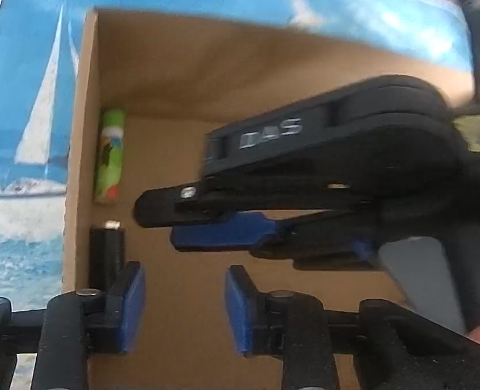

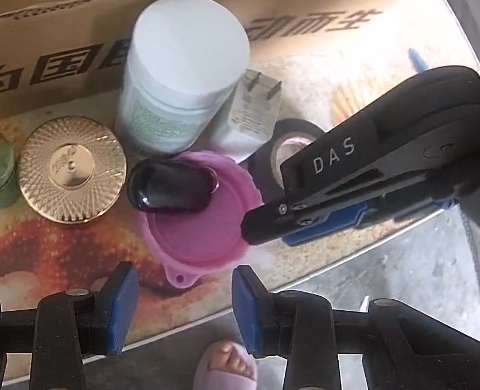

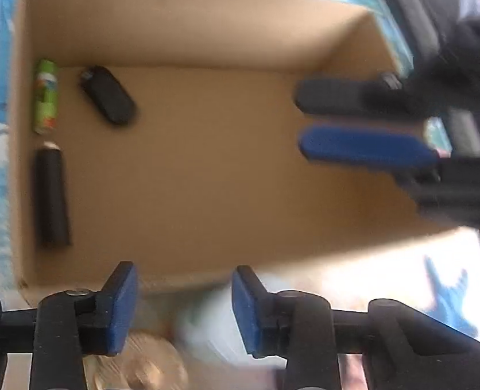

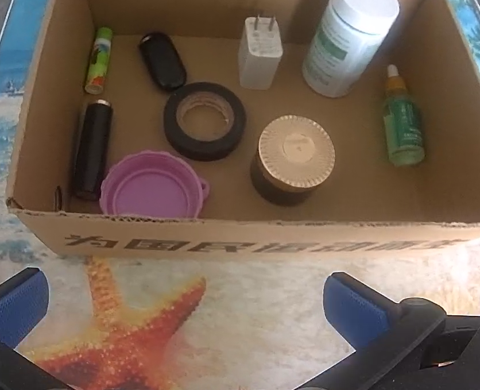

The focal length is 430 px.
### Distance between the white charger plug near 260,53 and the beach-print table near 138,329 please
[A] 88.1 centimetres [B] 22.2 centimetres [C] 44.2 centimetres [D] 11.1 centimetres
[B] 22.2 centimetres

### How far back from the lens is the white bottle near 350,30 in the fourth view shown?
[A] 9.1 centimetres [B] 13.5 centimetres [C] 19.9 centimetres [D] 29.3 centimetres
[D] 29.3 centimetres

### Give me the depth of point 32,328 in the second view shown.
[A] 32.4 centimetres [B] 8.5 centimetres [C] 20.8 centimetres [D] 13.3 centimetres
[B] 8.5 centimetres

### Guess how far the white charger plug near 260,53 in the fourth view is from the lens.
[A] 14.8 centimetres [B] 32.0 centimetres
[B] 32.0 centimetres

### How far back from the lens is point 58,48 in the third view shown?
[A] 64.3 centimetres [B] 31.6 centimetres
[B] 31.6 centimetres

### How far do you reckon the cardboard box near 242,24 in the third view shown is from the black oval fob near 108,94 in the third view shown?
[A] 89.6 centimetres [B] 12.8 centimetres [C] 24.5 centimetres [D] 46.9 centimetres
[B] 12.8 centimetres

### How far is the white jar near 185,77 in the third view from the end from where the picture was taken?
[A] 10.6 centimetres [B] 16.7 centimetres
[B] 16.7 centimetres

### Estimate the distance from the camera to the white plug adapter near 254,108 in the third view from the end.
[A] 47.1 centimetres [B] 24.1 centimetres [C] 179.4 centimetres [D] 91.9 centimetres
[B] 24.1 centimetres

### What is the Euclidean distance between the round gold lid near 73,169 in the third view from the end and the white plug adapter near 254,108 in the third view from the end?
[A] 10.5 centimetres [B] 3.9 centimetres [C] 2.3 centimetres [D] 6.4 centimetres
[A] 10.5 centimetres

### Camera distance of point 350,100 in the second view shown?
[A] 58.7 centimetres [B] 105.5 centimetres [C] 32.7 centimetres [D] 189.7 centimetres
[C] 32.7 centimetres

